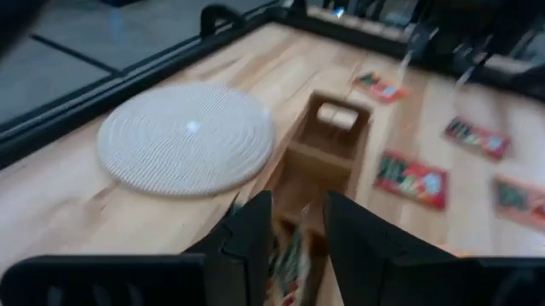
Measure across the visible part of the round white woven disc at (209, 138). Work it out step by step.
Real size ≈ 18.9 cm
Endpoints: (98, 138), (272, 138)
Apparent size = 272 - 98 = 174 px
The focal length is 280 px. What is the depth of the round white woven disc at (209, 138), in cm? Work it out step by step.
Depth = focal length * real size / apparent size = 280 * 18.9 / 174 = 30.4 cm
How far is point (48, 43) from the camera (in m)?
2.027
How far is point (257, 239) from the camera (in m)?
0.070
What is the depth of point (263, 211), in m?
0.085
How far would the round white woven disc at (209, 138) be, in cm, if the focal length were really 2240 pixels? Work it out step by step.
Depth = focal length * real size / apparent size = 2240 * 18.9 / 174 = 243.3 cm
